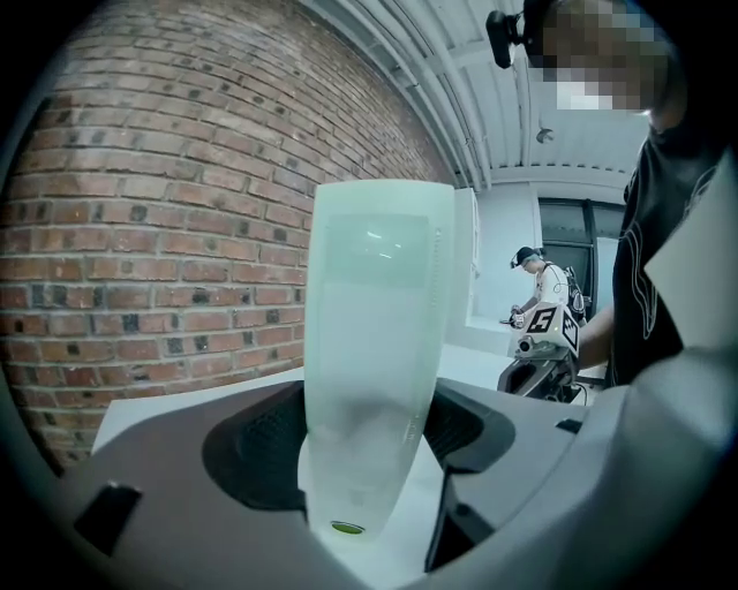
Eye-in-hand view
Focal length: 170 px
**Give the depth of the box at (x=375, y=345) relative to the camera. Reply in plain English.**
About 64 mm.

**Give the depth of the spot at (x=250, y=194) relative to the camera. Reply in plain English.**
About 375 mm.

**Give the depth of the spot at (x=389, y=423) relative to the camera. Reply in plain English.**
About 66 mm.

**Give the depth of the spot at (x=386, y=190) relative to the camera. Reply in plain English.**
About 60 mm.

